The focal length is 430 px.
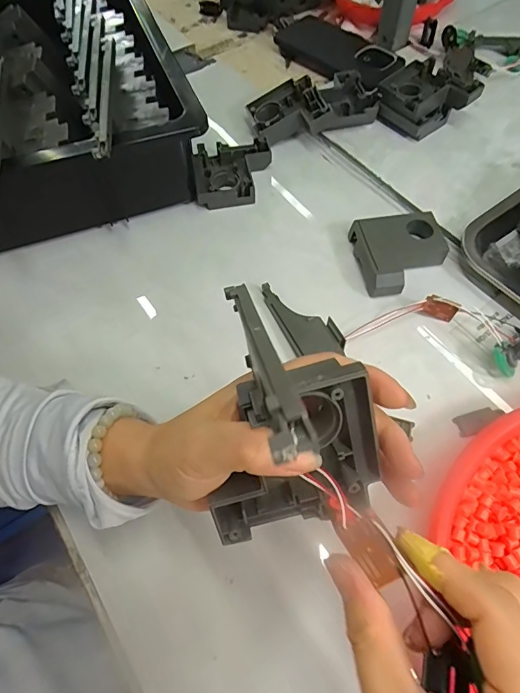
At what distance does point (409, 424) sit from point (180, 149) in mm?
295

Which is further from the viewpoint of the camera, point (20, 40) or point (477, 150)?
point (477, 150)

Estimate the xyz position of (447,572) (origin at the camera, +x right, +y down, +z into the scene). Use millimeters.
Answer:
(66, 79, 150)

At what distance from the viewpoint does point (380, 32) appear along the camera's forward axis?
56.3 centimetres

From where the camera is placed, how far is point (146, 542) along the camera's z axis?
0.923 ft

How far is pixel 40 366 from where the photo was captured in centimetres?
35.6

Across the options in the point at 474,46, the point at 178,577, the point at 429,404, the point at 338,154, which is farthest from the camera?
the point at 474,46

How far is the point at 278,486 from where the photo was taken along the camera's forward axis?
221mm

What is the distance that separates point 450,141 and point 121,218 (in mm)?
366

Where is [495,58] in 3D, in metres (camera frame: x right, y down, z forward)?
(0.299, -0.364, 0.546)

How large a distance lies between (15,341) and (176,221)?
0.606 ft

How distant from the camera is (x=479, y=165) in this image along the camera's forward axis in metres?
0.461

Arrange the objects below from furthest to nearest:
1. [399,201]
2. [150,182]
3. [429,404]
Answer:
[399,201] > [150,182] > [429,404]

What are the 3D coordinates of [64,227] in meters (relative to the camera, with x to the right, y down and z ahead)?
(-0.188, -0.114, 0.415)

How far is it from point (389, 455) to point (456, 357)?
18.6 cm

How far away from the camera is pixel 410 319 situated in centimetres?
36.4

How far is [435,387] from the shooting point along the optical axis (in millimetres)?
336

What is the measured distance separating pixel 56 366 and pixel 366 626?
30.1 centimetres

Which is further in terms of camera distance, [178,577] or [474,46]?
[474,46]

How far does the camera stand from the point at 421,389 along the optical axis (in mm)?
337

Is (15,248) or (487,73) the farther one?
(487,73)

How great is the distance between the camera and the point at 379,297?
376mm
